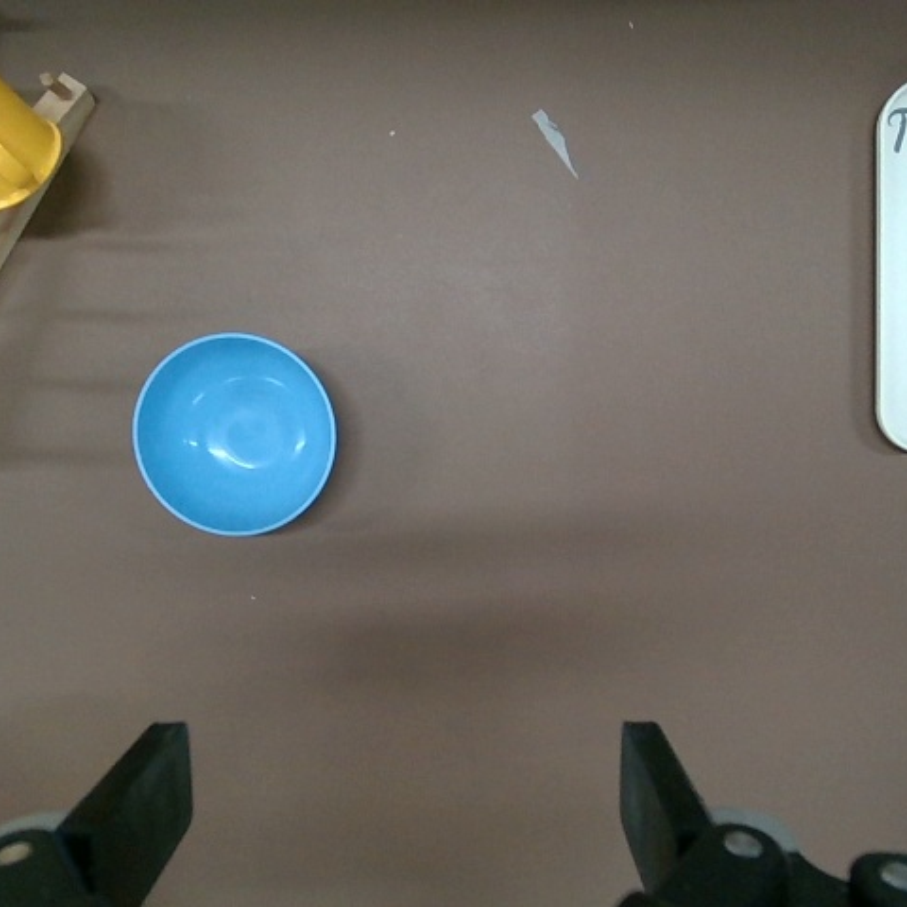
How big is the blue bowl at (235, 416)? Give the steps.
True span ≈ 13.6 cm
Edge pixels: (234, 333), (234, 535)
Span in pixels = 535 − 333 = 202 px
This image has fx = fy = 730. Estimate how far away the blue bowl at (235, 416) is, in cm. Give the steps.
Distance = focal length × true span / span in pixels = 730 × 13.6 / 202 = 49.1 cm
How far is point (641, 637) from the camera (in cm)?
55.0
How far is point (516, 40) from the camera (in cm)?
51.4
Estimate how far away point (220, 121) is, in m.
0.515
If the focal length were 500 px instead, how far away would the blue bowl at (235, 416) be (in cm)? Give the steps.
Distance = focal length × true span / span in pixels = 500 × 13.6 / 202 = 33.7 cm
